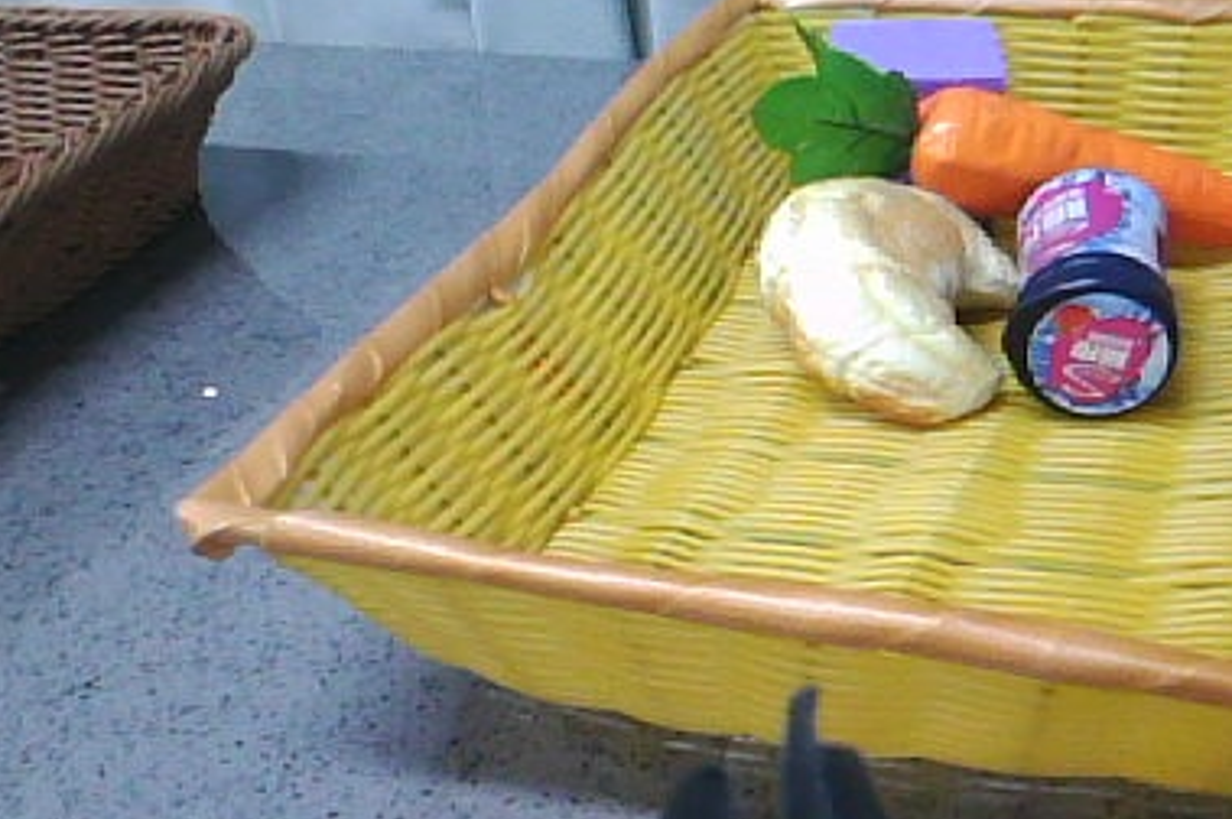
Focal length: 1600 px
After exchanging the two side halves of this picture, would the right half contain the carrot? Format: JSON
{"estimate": "no"}
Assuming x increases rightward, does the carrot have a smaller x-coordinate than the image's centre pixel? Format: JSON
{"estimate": "no"}
